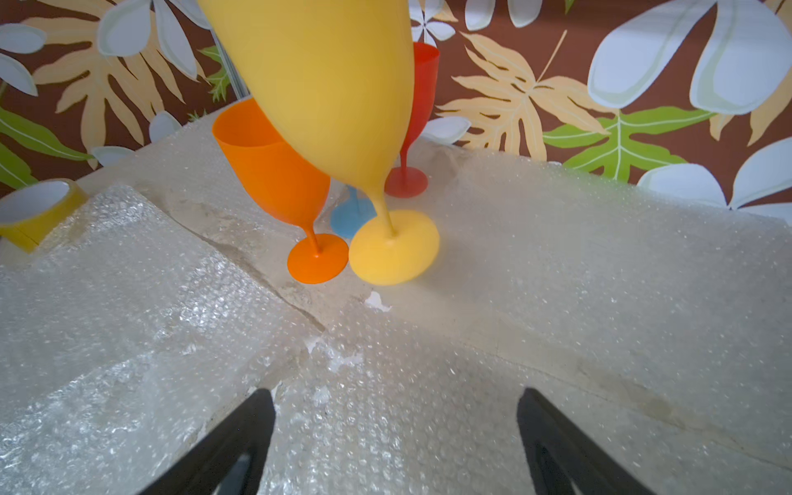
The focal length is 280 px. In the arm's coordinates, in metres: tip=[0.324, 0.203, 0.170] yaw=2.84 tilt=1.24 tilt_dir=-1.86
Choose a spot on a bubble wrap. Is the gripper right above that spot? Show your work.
Bubble wrap: at (141, 335)
Where the gripper would land: (400, 478)
Gap right in the picture ≈ -0.264 m
Gap up in the picture ≈ 0.105 m
Picture right, in the arm's axes = (cos(yaw), sin(yaw)) = (cos(2.84), sin(2.84)) = (-0.955, 0.297)
Picture up, in the arm's axes = (-sin(yaw), cos(yaw)) = (-0.297, -0.955)
Move = gap right × picture right + gap up × picture up = -0.264 × (-0.955, 0.297) + 0.105 × (-0.297, -0.955) = (0.221, -0.179) m
New position = tip + move = (0.324, 0.203) + (0.221, -0.179) = (0.545, 0.024) m
Distance to move = √(0.221² + (-0.179)²) = 0.284 m
Lined up (within 0.02 m)? 0.284 ≥ 0.02, so no
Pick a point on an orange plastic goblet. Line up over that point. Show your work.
Orange plastic goblet: at (281, 181)
Where the gripper would land: (400, 478)
Gap right in the picture ≈ -0.089 m
Gap up in the picture ≈ 0.151 m
Picture right, in the arm's axes = (cos(yaw), sin(yaw)) = (cos(2.84), sin(2.84)) = (-0.955, 0.297)
Picture up, in the arm's axes = (-sin(yaw), cos(yaw)) = (-0.297, -0.955)
Move = gap right × picture right + gap up × picture up = -0.089 × (-0.955, 0.297) + 0.151 × (-0.297, -0.955) = (0.040, -0.171) m
New position = tip + move = (0.324, 0.203) + (0.040, -0.171) = (0.364, 0.032) m
Distance to move = √(0.040² + (-0.171)²) = 0.176 m
Lined up before moving (within 0.02 m)? 0.176 ≥ 0.02, so no
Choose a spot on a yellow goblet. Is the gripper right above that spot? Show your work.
Yellow goblet: at (323, 57)
Where the gripper would land: (400, 478)
Gap right in the picture ≈ -0.027 m
Gap up in the picture ≈ 0.089 m
Picture right, in the arm's axes = (cos(yaw), sin(yaw)) = (cos(2.84), sin(2.84)) = (-0.955, 0.297)
Picture up, in the arm's axes = (-sin(yaw), cos(yaw)) = (-0.297, -0.955)
Move = gap right × picture right + gap up × picture up = -0.027 × (-0.955, 0.297) + 0.089 × (-0.297, -0.955) = (-0.001, -0.093) m
New position = tip + move = (0.324, 0.203) + (-0.001, -0.093) = (0.323, 0.110) m
Distance to move = √((-0.001)² + (-0.093)²) = 0.093 m
Lined up (within 0.02 m)? 0.093 ≥ 0.02, so no
